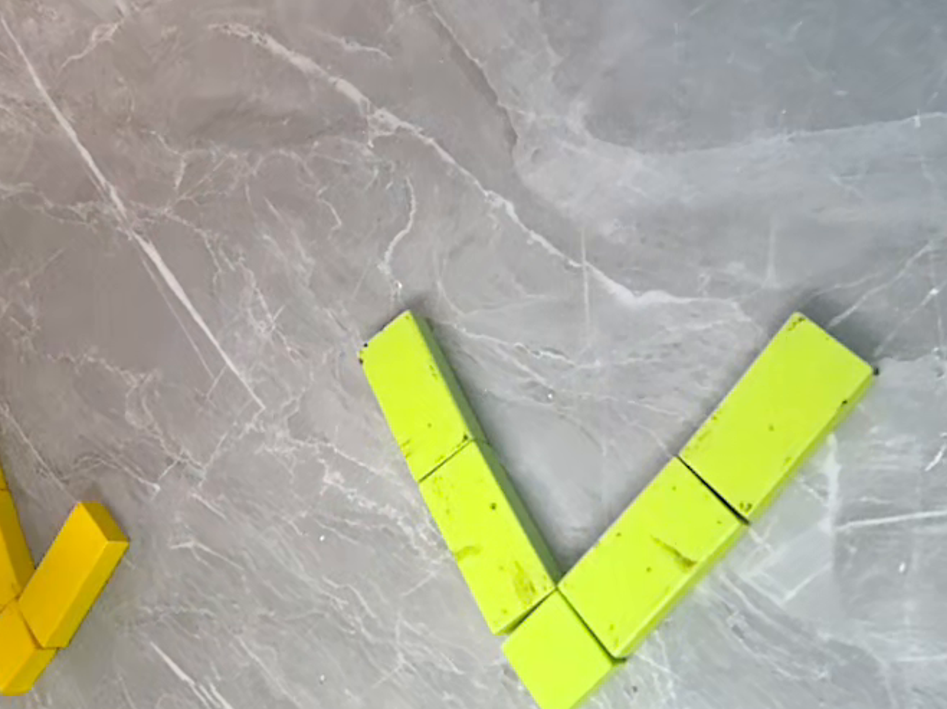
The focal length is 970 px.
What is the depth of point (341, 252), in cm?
44.9
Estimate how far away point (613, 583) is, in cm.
33.1
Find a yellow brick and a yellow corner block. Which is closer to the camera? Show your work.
Yellow brick: at (495, 547), depth ≈ 35.8 cm
Yellow corner block: at (84, 558), depth ≈ 46.9 cm
Compare the depths: 35.8 < 46.9
Answer: yellow brick
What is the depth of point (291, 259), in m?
0.47
